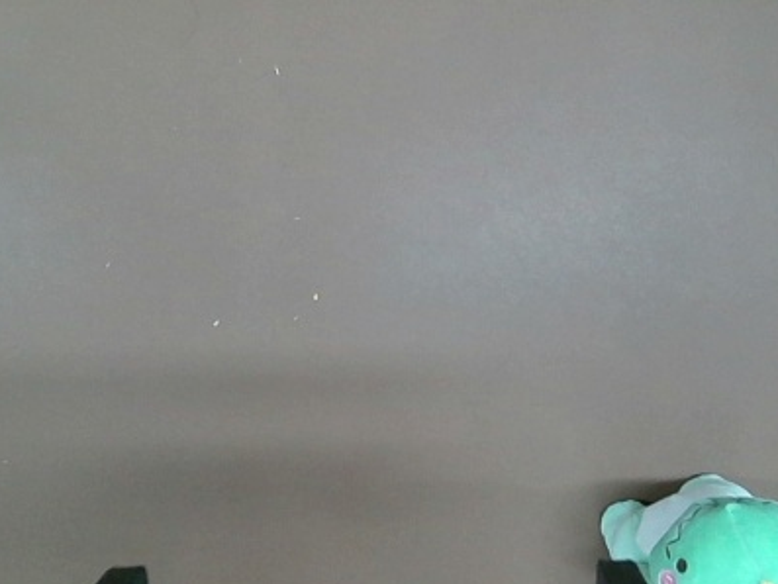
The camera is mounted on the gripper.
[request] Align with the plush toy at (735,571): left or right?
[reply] Pretty sure it's right.
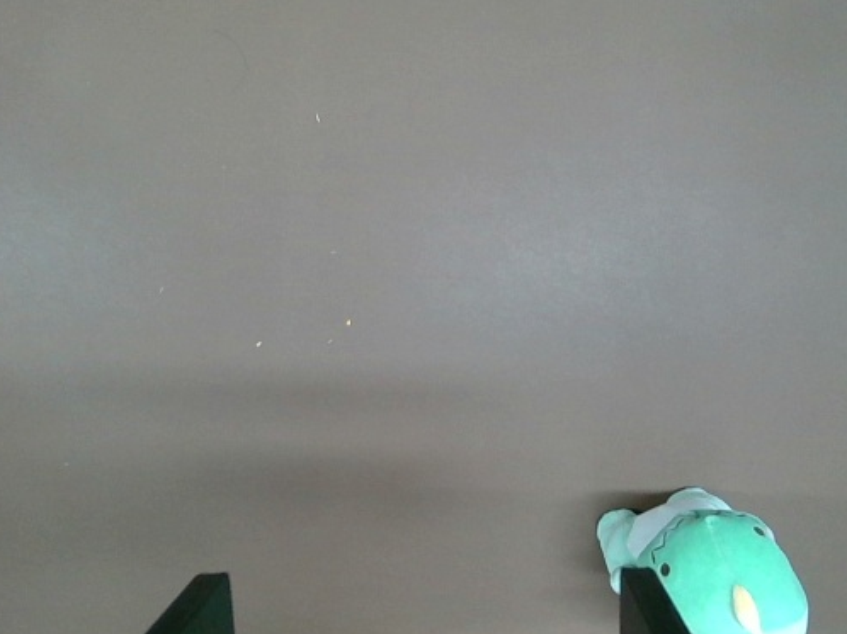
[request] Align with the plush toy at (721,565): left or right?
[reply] Pretty sure it's right.
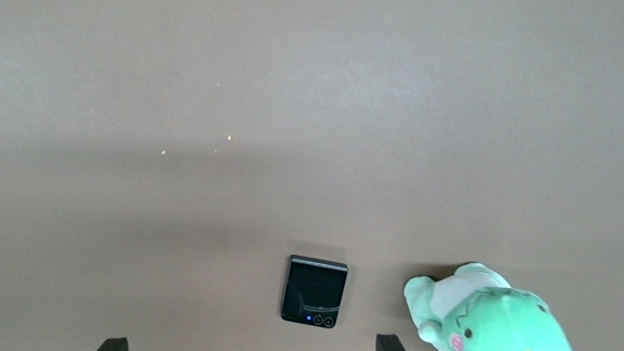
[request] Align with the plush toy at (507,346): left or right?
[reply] Pretty sure it's right.
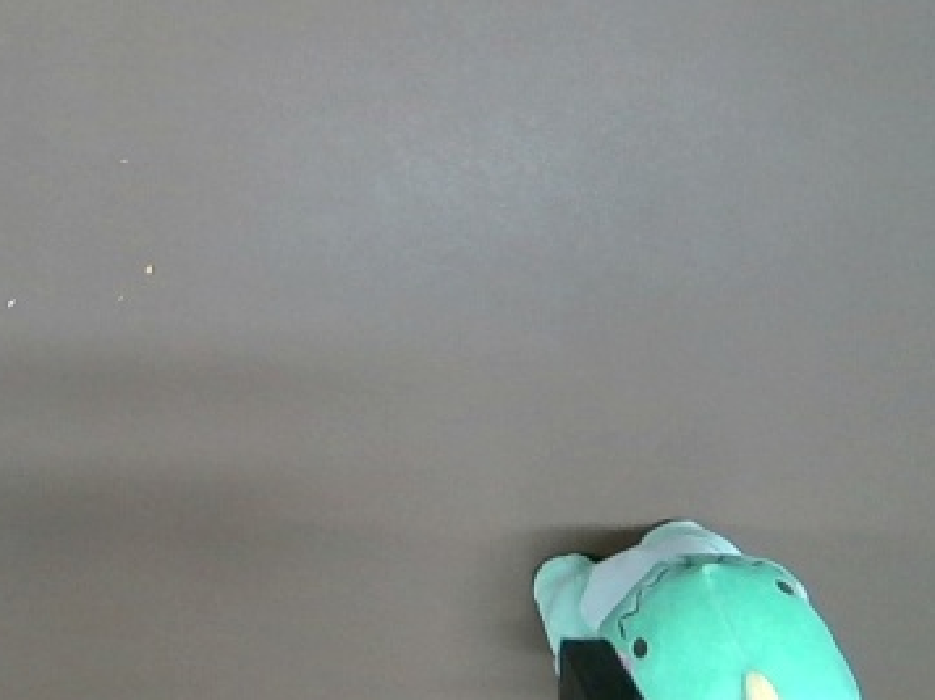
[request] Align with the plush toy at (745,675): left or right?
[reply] Pretty sure it's right.
